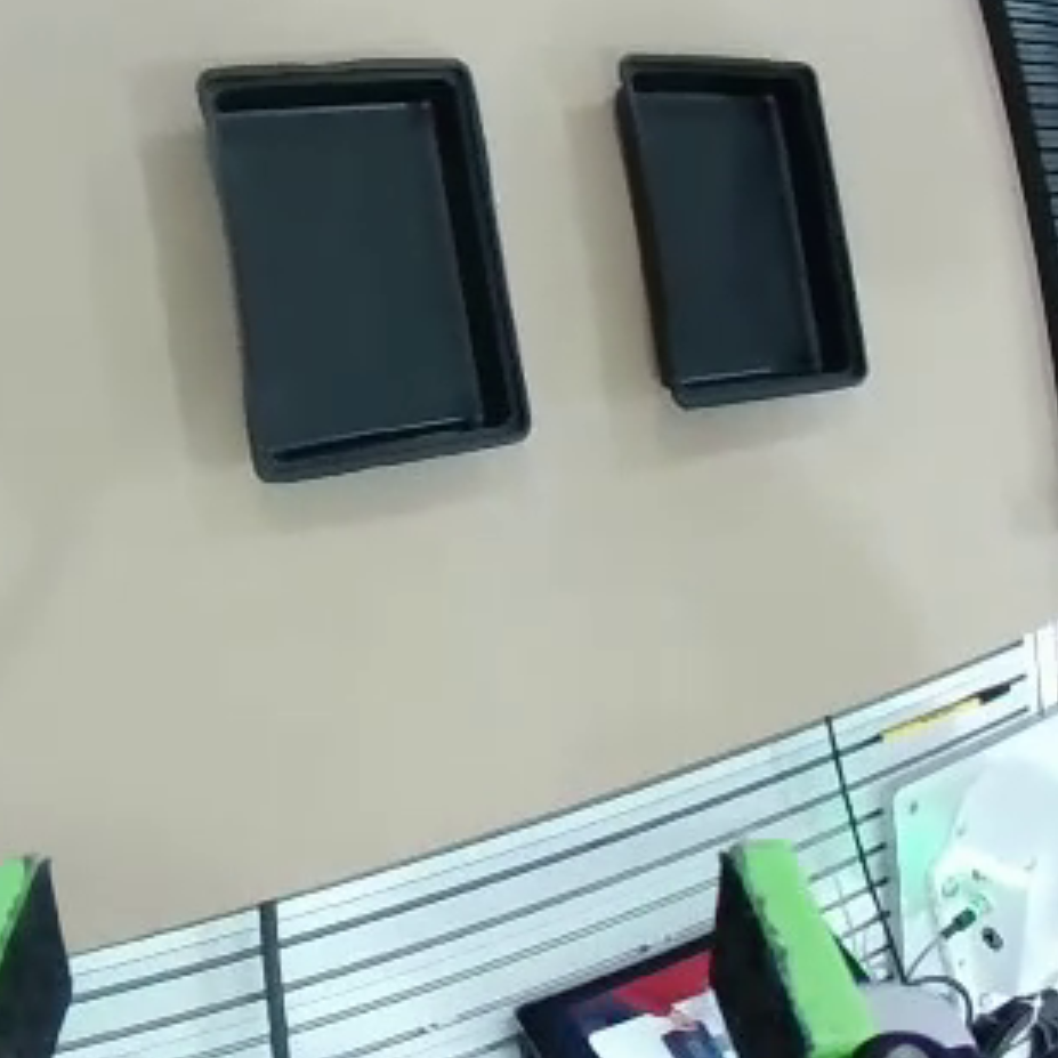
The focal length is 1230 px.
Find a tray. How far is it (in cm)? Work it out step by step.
Location: (354, 183)
Opposite edges: (233, 278), (493, 235)
Size in pixels = √((493 - 233)² + (278 - 235)²) = 264 px
Actual size ≈ 12.8 cm
Depth = focal length × actual size / size in pixels = 1230 × 12.8 / 264 = 59.6 cm
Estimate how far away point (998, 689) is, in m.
0.932
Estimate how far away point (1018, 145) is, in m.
0.759
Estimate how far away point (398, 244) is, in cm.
59.6
